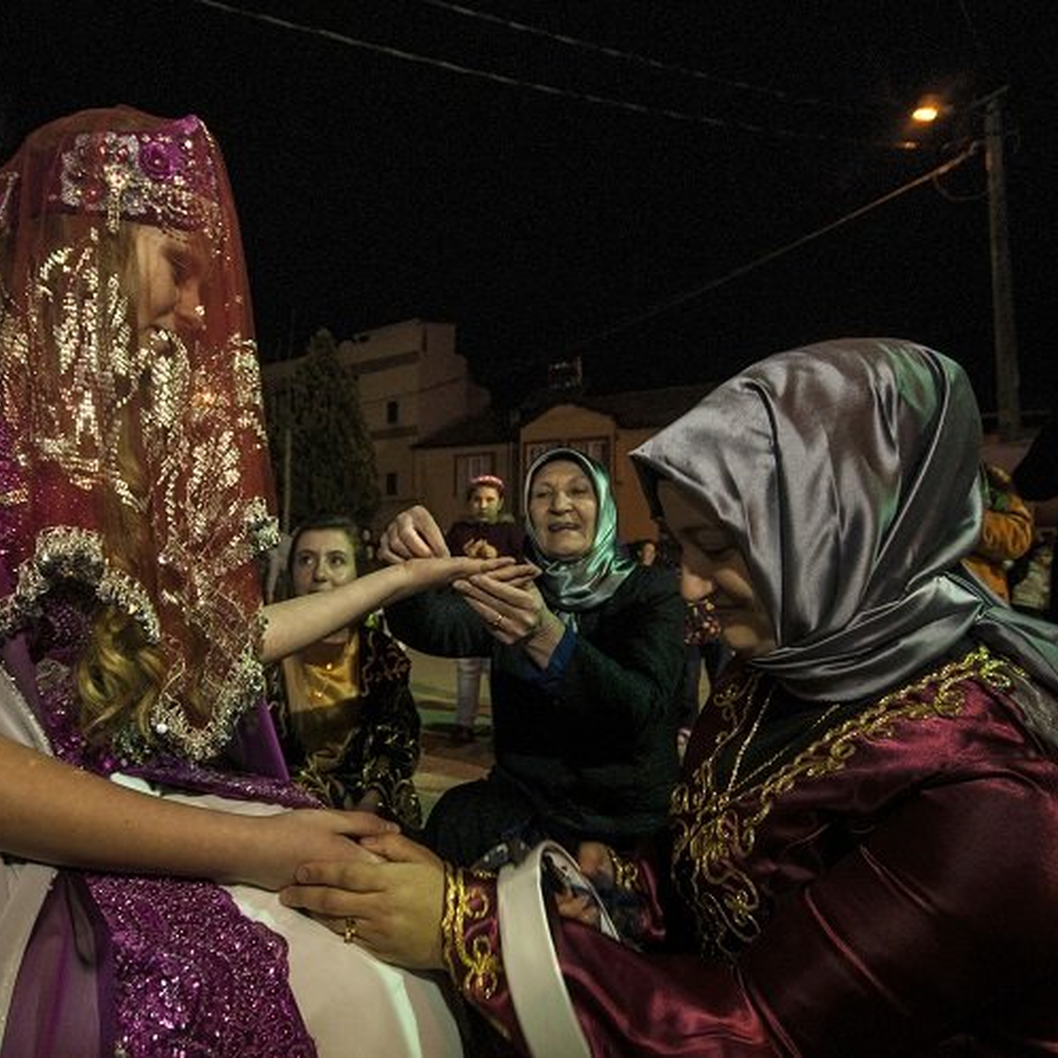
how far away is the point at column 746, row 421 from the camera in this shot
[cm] Roughly 98.5 cm from the viewpoint.
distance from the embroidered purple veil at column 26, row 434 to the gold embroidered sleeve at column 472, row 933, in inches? Best guess: 20.5 in.
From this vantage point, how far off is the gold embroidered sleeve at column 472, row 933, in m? I'd estimate 0.874 m.
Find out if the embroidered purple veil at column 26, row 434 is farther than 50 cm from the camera Yes
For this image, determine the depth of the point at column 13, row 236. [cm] Roughly 95.9 cm.
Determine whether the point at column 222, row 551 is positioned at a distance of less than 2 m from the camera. Yes
